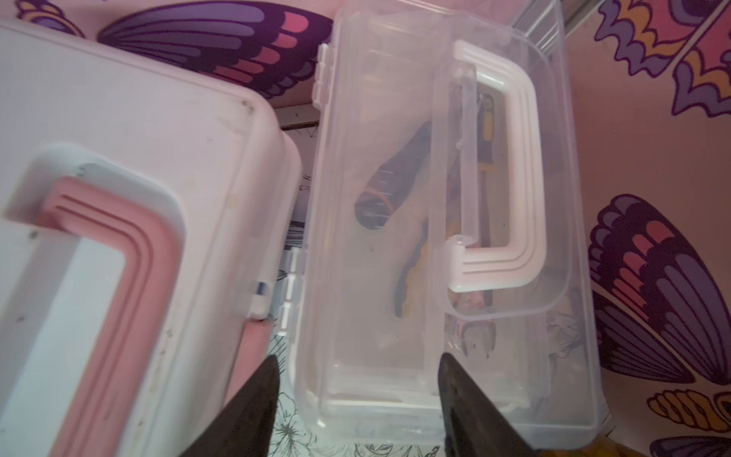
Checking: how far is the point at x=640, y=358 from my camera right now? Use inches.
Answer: 10.0
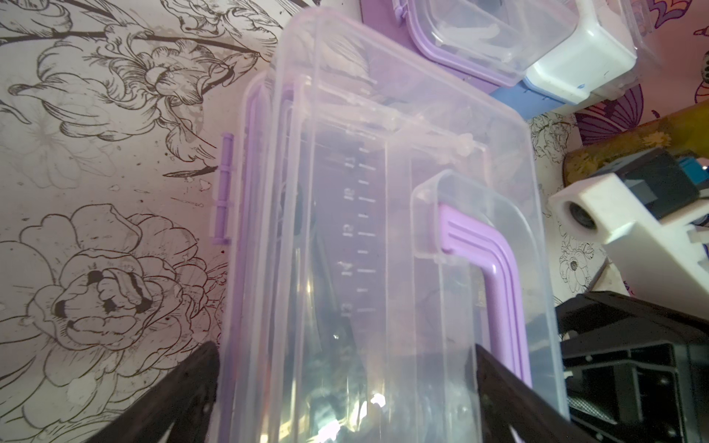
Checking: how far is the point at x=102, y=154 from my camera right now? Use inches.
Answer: 5.9
